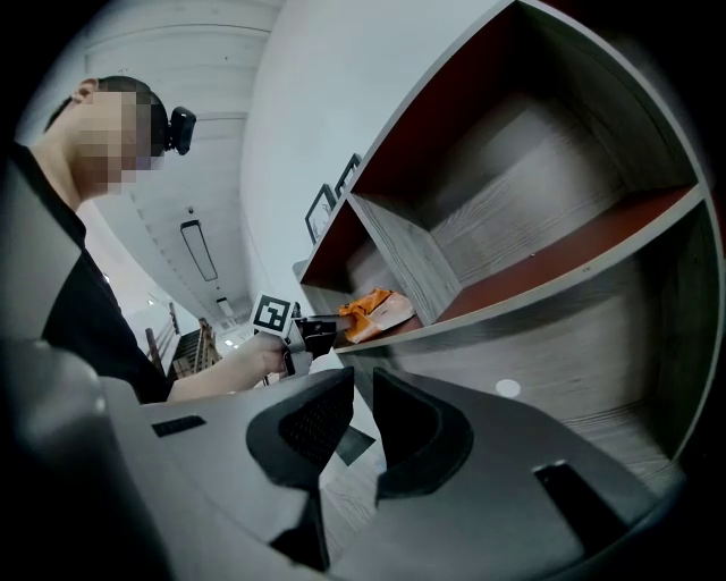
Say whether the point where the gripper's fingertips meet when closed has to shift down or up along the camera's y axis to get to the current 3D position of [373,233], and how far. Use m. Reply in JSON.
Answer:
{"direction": "up", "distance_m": 0.124}

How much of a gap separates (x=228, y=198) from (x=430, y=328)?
91.22 inches

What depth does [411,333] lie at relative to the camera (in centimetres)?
22.1

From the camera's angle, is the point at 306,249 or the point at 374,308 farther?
the point at 306,249

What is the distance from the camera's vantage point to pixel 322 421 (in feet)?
0.243

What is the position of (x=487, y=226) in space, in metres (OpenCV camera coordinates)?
(0.183, -0.092, 0.215)

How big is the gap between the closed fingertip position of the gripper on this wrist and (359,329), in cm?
23.2

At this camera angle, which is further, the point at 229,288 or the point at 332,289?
the point at 229,288

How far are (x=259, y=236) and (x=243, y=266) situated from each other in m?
2.063

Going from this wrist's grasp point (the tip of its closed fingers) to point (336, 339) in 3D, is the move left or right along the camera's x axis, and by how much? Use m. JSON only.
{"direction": "left", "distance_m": 0.070}

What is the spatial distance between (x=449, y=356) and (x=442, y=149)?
1.279 feet

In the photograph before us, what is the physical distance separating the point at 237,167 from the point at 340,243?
1860 mm

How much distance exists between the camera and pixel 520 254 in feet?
0.631

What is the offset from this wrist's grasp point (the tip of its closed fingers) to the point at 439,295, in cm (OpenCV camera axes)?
(11.2, -4.3, 12.1)

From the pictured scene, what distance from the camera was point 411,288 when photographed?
0.204 metres

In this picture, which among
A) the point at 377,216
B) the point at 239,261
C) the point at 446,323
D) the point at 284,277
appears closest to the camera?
the point at 446,323

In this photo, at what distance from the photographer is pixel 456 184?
225 millimetres

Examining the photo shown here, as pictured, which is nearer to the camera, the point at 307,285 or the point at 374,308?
the point at 374,308

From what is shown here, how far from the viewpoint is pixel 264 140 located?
2.215 ft

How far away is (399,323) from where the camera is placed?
11.98 inches

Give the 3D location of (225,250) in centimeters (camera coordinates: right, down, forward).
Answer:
(-212.1, -57.9, 216.3)

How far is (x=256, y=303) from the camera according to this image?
0.255 metres

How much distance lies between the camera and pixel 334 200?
426mm

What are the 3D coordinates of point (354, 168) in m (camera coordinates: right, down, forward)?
(-0.022, -0.273, 0.344)

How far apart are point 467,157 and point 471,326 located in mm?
283

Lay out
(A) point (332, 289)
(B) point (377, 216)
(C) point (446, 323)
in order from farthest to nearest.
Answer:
(A) point (332, 289), (B) point (377, 216), (C) point (446, 323)

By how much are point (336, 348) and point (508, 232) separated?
428mm
